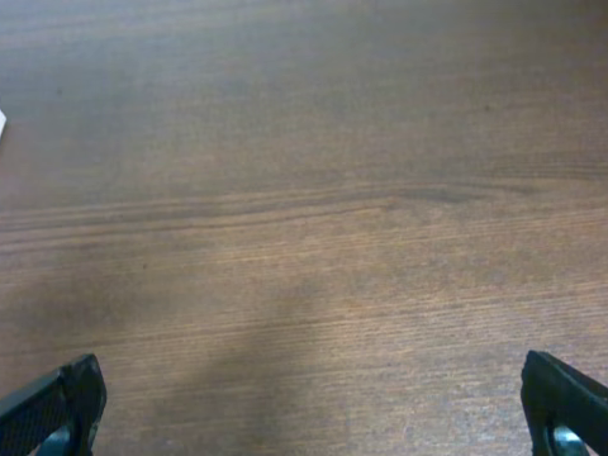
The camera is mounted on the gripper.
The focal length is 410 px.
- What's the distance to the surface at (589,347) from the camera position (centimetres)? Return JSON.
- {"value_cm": 21.0}
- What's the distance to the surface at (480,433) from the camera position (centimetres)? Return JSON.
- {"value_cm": 18.8}
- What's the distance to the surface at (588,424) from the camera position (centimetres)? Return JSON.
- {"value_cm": 7.2}
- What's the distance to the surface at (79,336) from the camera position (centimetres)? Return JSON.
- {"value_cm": 22.6}
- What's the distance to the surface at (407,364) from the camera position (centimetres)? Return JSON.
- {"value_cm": 20.9}
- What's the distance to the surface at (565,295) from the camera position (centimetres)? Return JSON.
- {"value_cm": 22.8}
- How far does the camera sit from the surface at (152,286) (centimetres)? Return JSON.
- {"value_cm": 24.3}
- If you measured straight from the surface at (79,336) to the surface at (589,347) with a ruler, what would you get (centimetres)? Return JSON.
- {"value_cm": 27.1}
